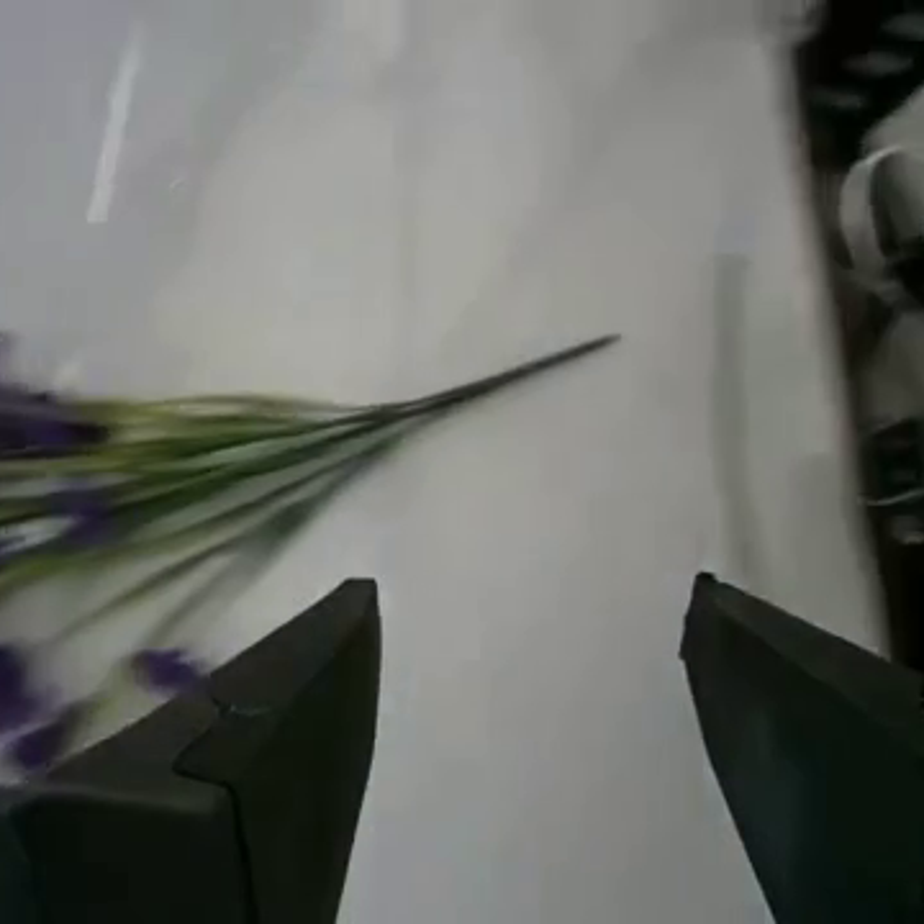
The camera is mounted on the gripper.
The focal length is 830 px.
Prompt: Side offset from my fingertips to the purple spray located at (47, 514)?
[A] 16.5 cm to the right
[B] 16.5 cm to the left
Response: B

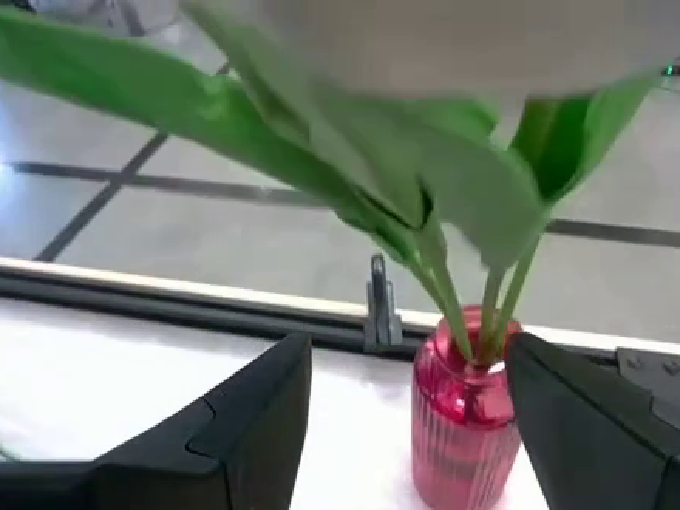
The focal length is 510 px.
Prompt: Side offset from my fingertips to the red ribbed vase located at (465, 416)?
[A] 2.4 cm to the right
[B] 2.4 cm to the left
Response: A

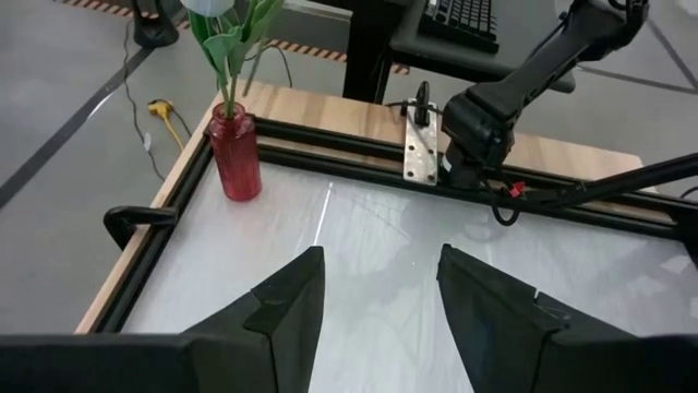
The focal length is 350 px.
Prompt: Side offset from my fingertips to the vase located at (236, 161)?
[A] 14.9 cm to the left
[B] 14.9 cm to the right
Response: A

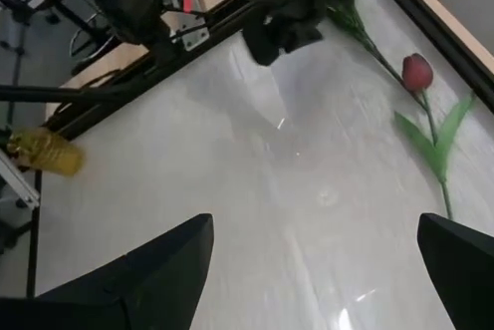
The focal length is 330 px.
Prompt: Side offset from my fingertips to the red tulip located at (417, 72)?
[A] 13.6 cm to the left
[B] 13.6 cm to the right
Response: B

